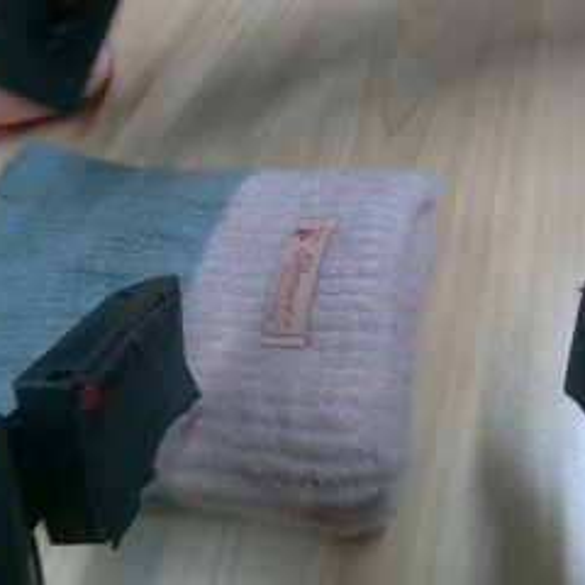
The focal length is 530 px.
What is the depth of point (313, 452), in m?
0.117
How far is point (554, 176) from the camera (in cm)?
16.6
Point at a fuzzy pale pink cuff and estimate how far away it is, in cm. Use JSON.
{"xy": [288, 452], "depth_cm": 11.8}
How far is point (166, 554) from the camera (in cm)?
12.3
